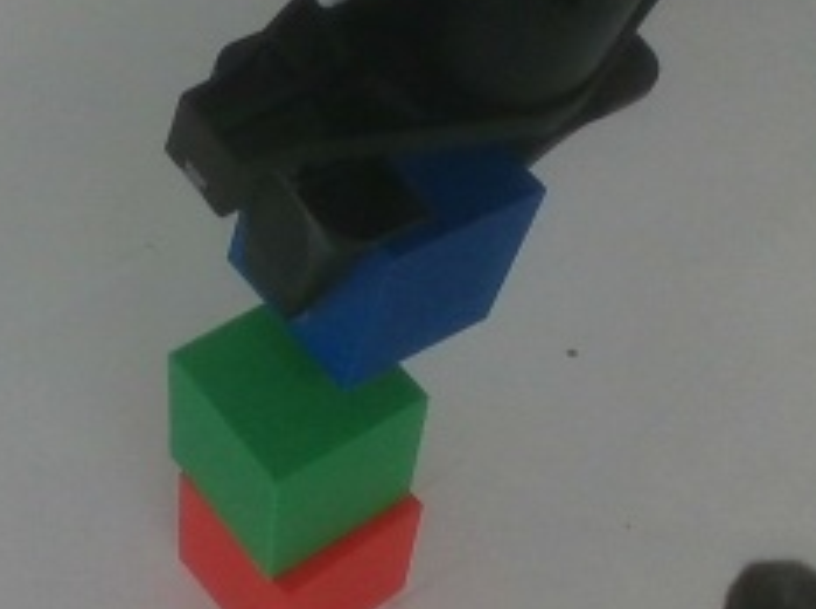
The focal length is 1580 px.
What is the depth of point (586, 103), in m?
0.33
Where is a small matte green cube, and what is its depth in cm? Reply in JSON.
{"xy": [292, 446], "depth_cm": 39.9}
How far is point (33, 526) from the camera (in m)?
0.52
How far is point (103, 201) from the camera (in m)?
0.60
